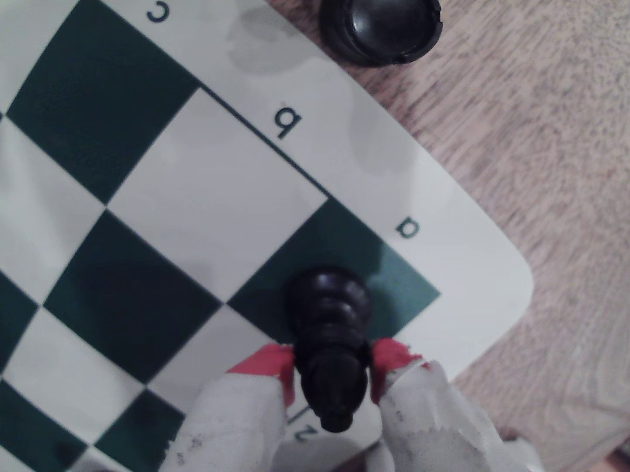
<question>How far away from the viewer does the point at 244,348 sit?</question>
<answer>13.3 cm.</answer>
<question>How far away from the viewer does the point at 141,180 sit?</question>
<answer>11.6 cm.</answer>
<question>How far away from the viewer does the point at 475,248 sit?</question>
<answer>12.4 cm.</answer>
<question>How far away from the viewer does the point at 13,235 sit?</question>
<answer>12.0 cm.</answer>
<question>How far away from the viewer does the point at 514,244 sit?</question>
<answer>12.4 cm.</answer>
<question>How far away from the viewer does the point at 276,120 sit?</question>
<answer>11.2 cm.</answer>
